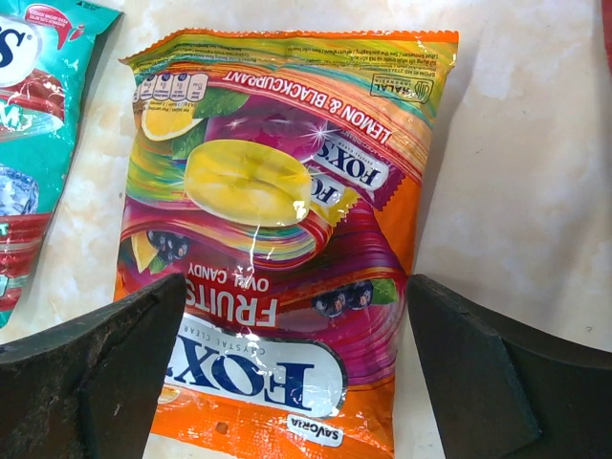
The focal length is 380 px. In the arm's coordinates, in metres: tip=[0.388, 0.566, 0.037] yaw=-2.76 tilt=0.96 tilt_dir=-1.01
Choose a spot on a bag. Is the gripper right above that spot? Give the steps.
Bag: at (279, 155)
Spot straight below the gripper: (296, 283)
Offset right in the picture ≈ -0.001 m
Offset up in the picture ≈ 0.047 m
Picture right, in the arm's axes = (cos(yaw), sin(yaw)) = (cos(-2.76), sin(-2.76)) = (-0.928, -0.372)
Picture up, in the arm's axes = (-sin(yaw), cos(yaw)) = (0.372, -0.928)
Move = offset right · picture right + offset up · picture up = -0.001 · (-0.928, -0.372) + 0.047 · (0.372, -0.928) = (0.018, -0.043) m
Target = tip + move = (0.388, 0.566) + (0.018, -0.043) = (0.406, 0.523) m
Distance to move = √(0.018² + (-0.043)²) = 0.047 m
Lined up (within 0.02 m)? 0.047 ≥ 0.02, so no
